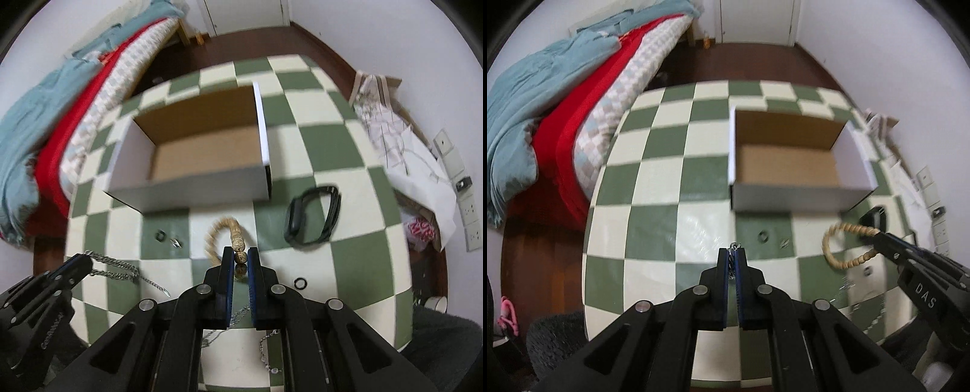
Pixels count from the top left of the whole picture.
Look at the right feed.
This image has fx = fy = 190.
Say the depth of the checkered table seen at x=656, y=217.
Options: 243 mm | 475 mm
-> 243 mm
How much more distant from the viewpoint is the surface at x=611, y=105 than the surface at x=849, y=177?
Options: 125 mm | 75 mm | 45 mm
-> 125 mm
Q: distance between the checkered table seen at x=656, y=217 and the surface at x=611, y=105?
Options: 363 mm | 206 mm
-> 363 mm
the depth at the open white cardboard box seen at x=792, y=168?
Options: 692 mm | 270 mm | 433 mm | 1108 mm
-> 270 mm
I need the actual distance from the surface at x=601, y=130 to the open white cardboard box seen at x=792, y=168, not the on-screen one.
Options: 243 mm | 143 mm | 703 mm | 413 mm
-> 413 mm
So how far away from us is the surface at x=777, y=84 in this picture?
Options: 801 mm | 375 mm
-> 375 mm
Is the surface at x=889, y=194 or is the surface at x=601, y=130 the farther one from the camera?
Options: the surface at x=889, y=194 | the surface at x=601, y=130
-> the surface at x=601, y=130
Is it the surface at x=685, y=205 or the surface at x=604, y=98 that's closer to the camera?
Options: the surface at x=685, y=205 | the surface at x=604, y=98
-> the surface at x=685, y=205
